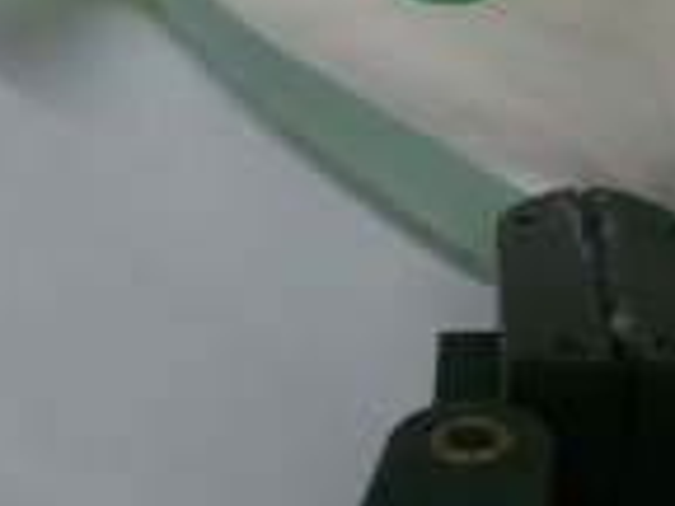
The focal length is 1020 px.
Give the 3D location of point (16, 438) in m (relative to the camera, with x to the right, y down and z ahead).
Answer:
(-0.038, 0.022, 0.131)

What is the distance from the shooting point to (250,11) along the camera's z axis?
0.408 feet

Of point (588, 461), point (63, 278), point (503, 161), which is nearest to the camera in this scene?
point (588, 461)

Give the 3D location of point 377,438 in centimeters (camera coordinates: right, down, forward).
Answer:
(0.5, 2.1, 11.6)

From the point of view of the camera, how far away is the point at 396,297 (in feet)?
0.395

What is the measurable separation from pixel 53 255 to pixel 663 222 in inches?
3.09

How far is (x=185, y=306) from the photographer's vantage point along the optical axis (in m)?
0.129

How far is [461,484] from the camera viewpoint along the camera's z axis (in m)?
0.068

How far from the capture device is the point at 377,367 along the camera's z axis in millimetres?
119

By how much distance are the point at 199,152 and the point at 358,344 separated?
34 mm

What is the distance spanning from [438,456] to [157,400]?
0.061 m

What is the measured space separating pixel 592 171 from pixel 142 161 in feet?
0.196

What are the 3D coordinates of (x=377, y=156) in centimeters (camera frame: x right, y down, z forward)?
(0.5, -1.1, 11.6)

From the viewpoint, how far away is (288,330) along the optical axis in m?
0.123

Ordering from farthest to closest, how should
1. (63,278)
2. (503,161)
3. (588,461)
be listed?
(63,278), (503,161), (588,461)

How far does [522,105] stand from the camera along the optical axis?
11.1 cm

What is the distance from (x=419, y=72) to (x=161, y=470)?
55mm

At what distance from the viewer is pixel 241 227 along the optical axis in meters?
0.130

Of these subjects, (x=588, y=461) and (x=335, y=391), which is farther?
(x=335, y=391)

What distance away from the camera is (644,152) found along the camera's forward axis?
10.3 cm

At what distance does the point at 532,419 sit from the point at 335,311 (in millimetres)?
50

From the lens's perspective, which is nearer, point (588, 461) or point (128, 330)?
point (588, 461)

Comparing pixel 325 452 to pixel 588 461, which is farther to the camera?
pixel 325 452
